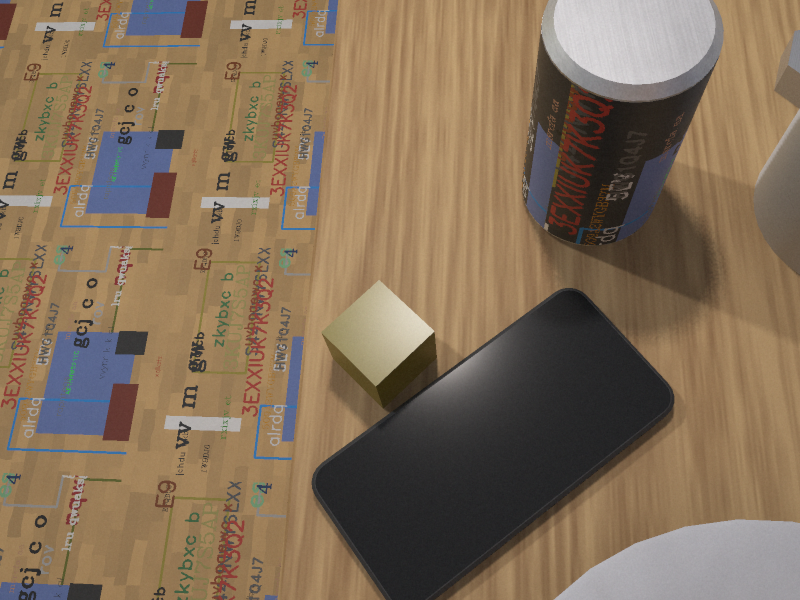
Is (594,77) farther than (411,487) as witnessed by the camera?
No

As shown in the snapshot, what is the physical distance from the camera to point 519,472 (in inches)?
13.84

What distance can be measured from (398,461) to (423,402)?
0.03m

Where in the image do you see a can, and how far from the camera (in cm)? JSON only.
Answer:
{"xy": [613, 110], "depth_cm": 29.8}

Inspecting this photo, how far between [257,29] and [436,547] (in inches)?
43.65

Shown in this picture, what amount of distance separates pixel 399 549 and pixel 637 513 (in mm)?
102

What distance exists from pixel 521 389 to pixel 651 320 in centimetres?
7.2

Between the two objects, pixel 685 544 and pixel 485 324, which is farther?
pixel 485 324

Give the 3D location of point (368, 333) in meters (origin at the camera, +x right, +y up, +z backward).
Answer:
(-0.014, -0.014, -0.353)

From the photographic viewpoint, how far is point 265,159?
119.1 centimetres

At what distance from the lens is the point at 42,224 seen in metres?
1.18

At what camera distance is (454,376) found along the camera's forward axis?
37.1 centimetres

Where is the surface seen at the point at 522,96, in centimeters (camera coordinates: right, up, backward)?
(6.5, 10.9, -43.7)

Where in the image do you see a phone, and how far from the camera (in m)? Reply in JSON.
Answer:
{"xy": [490, 446], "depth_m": 0.357}

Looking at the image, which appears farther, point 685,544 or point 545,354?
point 545,354

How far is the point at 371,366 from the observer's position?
34.7 centimetres

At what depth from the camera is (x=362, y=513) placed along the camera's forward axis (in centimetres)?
35.0

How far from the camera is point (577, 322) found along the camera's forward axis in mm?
376

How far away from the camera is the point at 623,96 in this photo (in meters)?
0.29
